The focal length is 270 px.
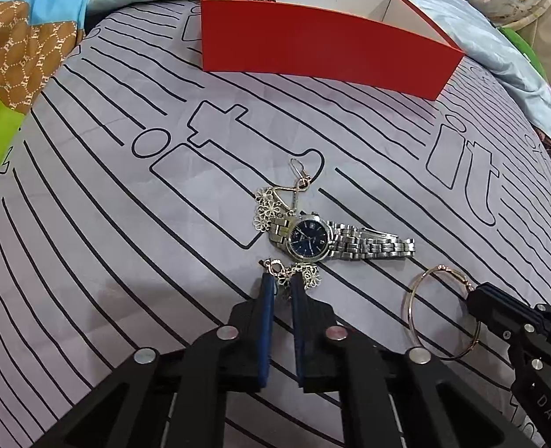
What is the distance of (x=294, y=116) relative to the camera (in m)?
0.18

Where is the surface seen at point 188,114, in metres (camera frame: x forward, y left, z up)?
(0.169, 0.060, 0.075)

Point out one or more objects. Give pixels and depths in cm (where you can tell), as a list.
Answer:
- hook [303, 181]: 15.8 cm
- silver flower earring [309, 274]
- blue dial [312, 236]: 13.4 cm
- red box [326, 43]: 17.2 cm

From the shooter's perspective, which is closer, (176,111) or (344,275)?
(344,275)

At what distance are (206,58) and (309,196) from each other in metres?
0.14

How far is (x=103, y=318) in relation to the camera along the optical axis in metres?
0.11

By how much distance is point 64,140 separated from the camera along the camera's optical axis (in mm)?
145

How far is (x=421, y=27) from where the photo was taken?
214 mm

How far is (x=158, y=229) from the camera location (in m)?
0.13

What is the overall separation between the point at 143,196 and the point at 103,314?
69 millimetres

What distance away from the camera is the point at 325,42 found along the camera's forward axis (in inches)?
6.74

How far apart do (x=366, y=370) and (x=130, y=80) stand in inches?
9.54

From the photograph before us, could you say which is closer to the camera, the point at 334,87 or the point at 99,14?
the point at 334,87

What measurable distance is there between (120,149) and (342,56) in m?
0.18

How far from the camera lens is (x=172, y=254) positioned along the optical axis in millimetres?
130

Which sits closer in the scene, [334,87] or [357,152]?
[357,152]

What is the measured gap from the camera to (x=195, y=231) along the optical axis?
0.447 feet

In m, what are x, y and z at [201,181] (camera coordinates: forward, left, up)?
(0.149, 0.042, 0.024)
